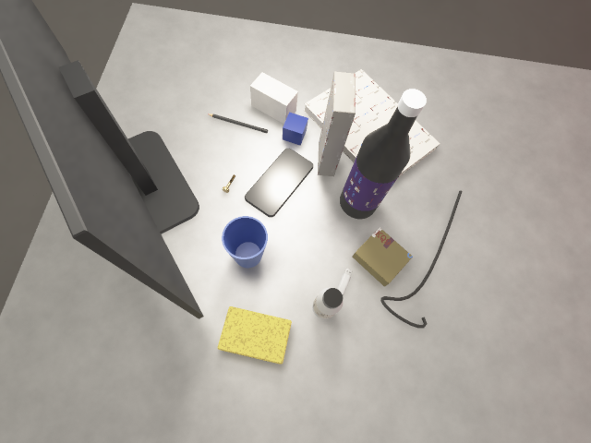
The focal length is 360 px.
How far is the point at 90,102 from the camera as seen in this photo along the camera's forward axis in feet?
1.480

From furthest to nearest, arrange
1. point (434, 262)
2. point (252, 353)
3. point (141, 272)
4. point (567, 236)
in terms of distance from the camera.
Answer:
point (567, 236) → point (434, 262) → point (252, 353) → point (141, 272)

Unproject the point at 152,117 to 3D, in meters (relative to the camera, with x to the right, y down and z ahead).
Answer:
(-0.303, -0.221, 0.761)

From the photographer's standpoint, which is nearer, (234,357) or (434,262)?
(234,357)

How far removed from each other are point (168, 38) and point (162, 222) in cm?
47.5

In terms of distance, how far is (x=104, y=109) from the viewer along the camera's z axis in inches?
18.53

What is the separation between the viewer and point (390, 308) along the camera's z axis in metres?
0.639

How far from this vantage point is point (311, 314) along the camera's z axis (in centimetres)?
63.1

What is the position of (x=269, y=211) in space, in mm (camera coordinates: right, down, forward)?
(-51, -19, 690)

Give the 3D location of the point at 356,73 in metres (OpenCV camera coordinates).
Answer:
(0.140, -0.338, 0.817)

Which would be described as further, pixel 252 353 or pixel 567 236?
pixel 567 236

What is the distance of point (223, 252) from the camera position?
2.173 feet

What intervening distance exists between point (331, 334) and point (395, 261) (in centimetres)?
17.3

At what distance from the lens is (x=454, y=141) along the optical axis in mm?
791

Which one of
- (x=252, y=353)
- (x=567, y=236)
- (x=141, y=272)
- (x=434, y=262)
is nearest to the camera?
(x=141, y=272)

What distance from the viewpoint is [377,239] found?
0.662 meters

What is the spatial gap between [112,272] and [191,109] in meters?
0.376

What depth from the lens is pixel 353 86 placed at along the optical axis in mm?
570

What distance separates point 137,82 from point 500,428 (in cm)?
96.4

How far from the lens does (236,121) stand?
762 millimetres

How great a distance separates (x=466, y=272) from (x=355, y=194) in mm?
268

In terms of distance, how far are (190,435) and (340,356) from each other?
26.4cm

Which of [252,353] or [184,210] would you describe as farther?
[184,210]
